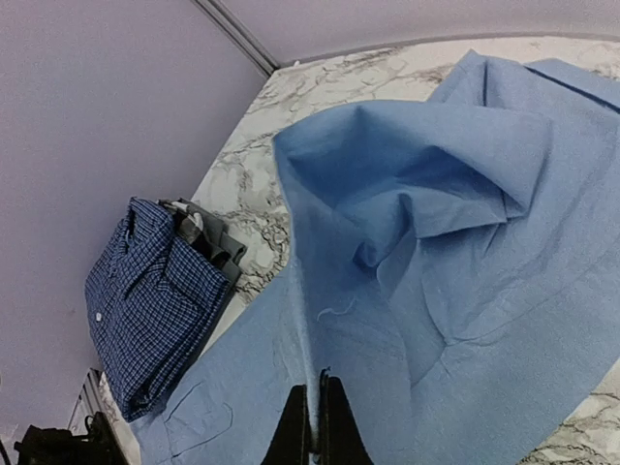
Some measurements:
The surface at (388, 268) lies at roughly 24.0 cm from the camera.
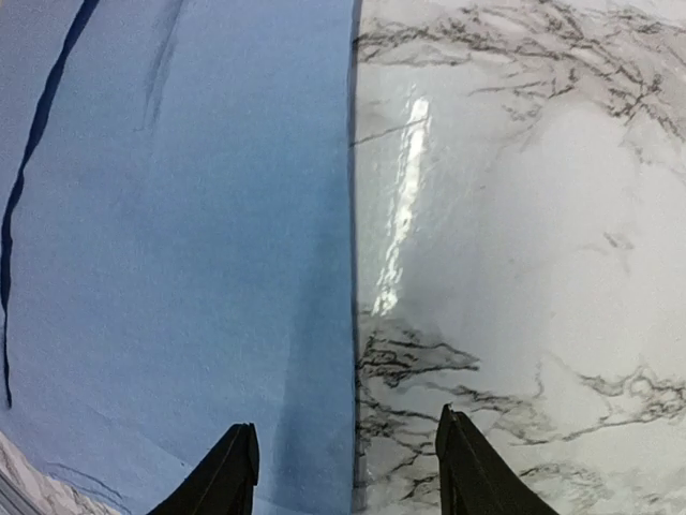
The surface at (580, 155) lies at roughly 10.8 cm from the camera.
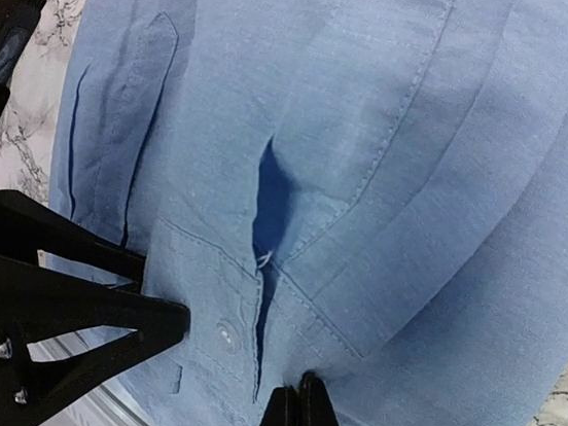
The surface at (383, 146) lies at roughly 8.8 cm from the camera.
